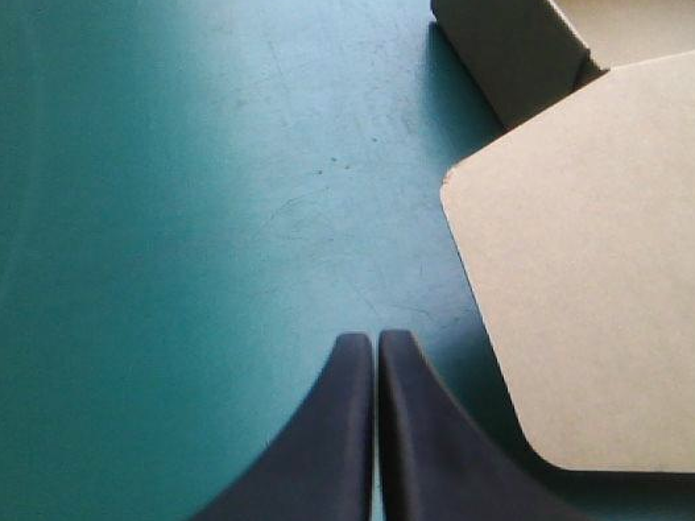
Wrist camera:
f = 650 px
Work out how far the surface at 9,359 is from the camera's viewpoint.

31.6 centimetres

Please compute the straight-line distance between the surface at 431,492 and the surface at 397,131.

35.0 centimetres

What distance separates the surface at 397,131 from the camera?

40.4 centimetres

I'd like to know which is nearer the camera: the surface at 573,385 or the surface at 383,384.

the surface at 383,384

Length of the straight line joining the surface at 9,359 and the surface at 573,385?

25.0 centimetres

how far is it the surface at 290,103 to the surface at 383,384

34.3 centimetres

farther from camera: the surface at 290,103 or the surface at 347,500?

the surface at 290,103

